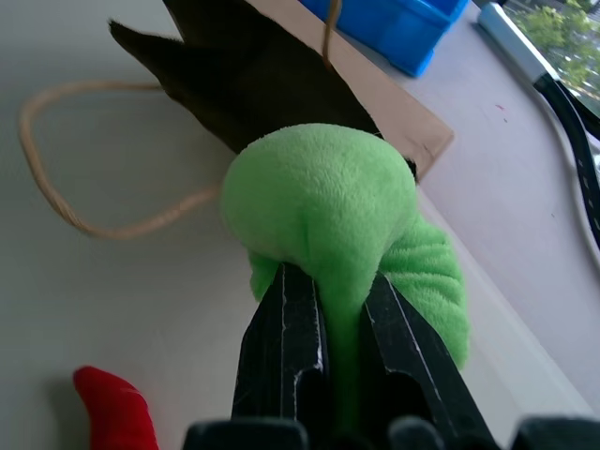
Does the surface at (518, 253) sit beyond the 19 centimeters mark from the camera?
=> yes
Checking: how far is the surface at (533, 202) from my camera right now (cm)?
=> 39.3
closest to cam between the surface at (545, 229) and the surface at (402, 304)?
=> surface at (402, 304)
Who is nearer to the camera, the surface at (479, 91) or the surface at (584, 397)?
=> surface at (584, 397)
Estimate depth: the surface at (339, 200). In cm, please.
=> 7.5
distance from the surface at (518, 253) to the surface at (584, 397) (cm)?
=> 12.6
